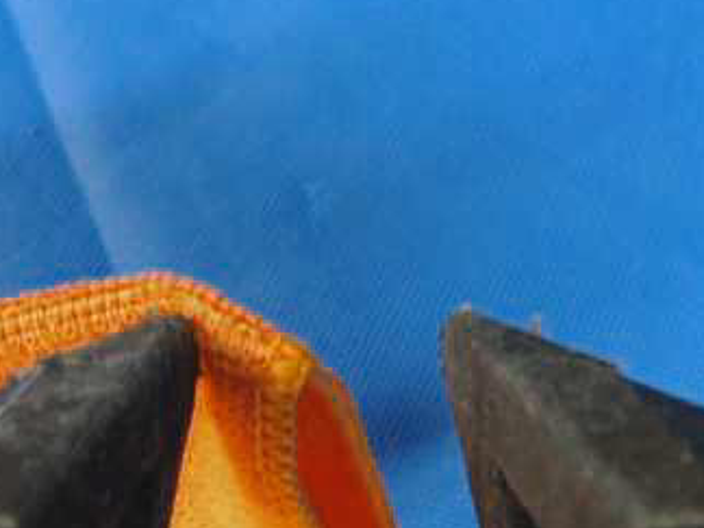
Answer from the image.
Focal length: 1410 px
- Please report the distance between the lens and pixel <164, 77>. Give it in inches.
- ~11 in
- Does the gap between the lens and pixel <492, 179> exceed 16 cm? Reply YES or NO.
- YES
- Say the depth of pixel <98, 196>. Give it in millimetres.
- ~269 mm
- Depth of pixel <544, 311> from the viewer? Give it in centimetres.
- ~27 cm
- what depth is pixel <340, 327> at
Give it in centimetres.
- ~26 cm
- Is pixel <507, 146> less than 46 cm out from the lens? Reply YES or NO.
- YES
